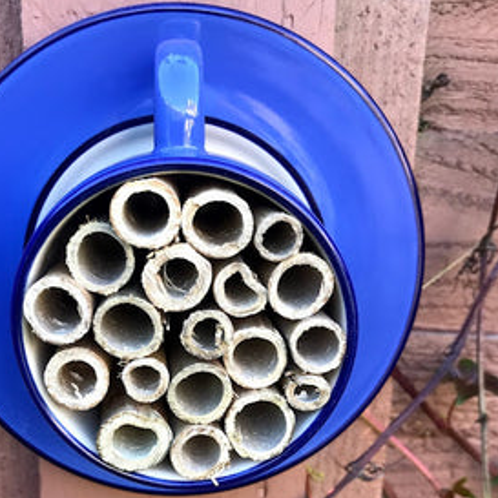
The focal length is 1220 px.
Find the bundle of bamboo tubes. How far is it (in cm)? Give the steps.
Position in the image: (188, 325)
Edges: (31, 281), (338, 365)
Size in the image = √((338 - 31)² + (365 - 281)²) = 318 px
Physical size ≈ 8.3 cm
Distance = focal length × physical size / size in the image = 1220 × 8.3 / 318 = 31.8 cm
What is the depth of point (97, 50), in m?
0.36
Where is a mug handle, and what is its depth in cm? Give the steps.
Position in the image: (177, 97)
Edges: (176, 155), (179, 37)
Size in the image = √((179 - 176)² + (155 - 37)²) = 118 px
Physical size ≈ 3.1 cm
Distance = focal length × physical size / size in the image = 1220 × 3.1 / 118 = 32.1 cm
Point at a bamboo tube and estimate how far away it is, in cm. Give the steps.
Position in the image: (57, 309)
Edges: (44, 276), (73, 342)
Size in the image = √((73 - 44)² + (342 - 276)²) = 72 px
Physical size ≈ 1.9 cm
Distance = focal length × physical size / size in the image = 1220 × 1.9 / 72 = 32.2 cm
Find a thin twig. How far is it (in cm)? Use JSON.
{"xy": [436, 489], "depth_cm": 46.6}
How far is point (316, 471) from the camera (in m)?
0.44
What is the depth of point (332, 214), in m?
0.37
